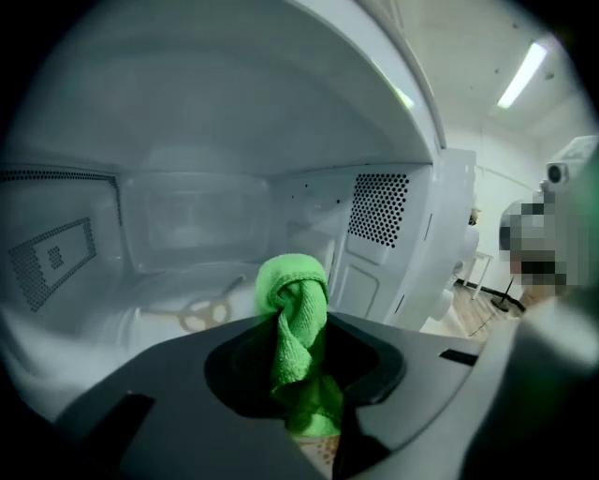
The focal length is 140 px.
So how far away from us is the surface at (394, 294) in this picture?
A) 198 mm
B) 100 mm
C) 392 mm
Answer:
B)
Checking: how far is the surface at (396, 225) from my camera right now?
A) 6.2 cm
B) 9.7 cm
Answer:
B)
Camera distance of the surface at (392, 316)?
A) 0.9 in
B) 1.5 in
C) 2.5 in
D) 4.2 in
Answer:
D)
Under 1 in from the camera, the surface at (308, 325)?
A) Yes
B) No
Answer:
B)
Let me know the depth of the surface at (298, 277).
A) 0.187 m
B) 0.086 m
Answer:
B)
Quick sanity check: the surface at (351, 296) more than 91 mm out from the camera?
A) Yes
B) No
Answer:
A)
